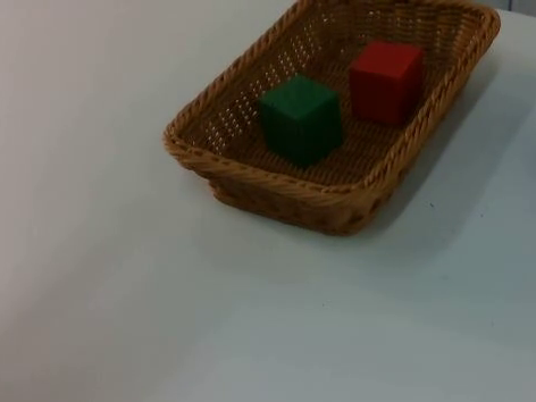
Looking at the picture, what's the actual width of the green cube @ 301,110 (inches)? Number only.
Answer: 2.6
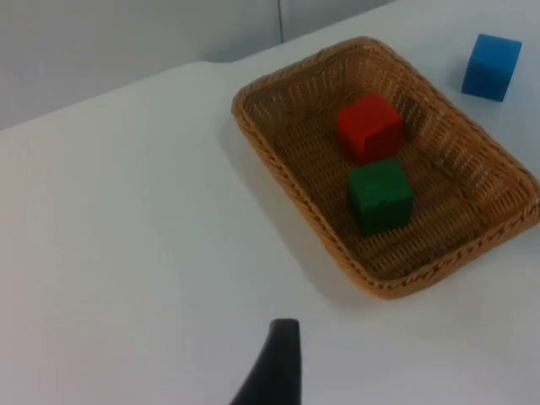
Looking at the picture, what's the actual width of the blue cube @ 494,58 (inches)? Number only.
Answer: 1.9
